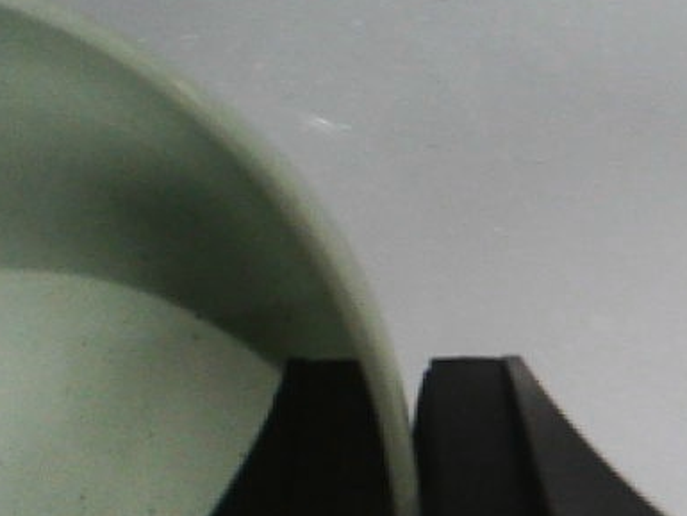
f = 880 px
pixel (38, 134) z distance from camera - 15 cm
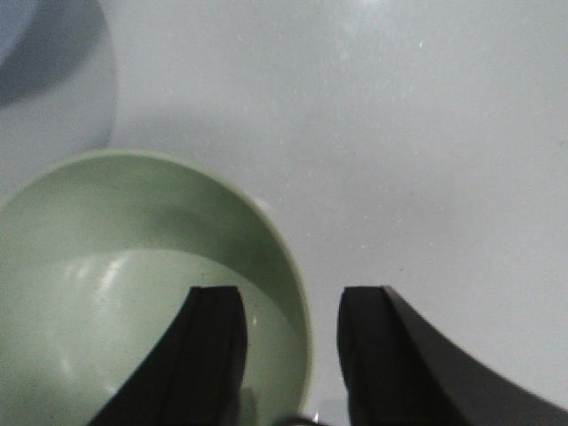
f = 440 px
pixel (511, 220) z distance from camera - 19 cm
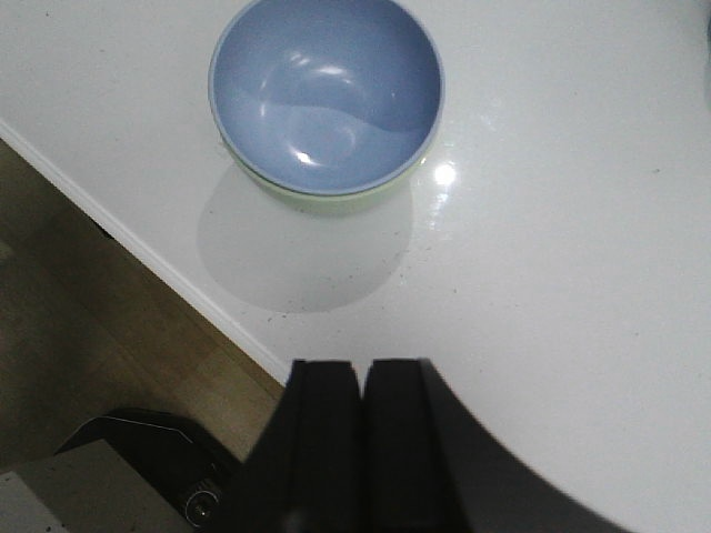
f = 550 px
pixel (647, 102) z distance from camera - 40 cm
